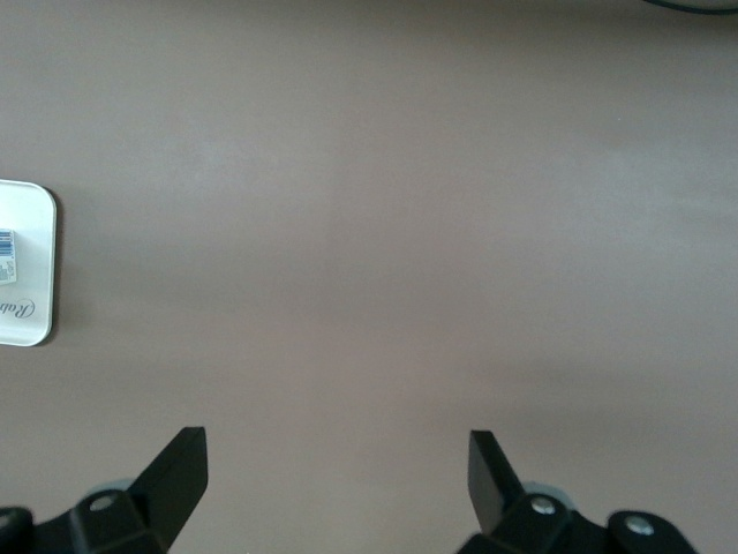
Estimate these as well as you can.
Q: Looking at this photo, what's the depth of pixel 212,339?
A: It's 24.0 inches away.
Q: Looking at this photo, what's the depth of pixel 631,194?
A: It's 22.9 inches away.
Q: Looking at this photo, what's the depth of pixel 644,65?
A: It's 22.3 inches away.
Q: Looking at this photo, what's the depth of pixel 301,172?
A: It's 23.1 inches away.
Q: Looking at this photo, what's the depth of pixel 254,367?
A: It's 24.1 inches away.
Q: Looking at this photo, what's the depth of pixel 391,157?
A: It's 23.0 inches away.
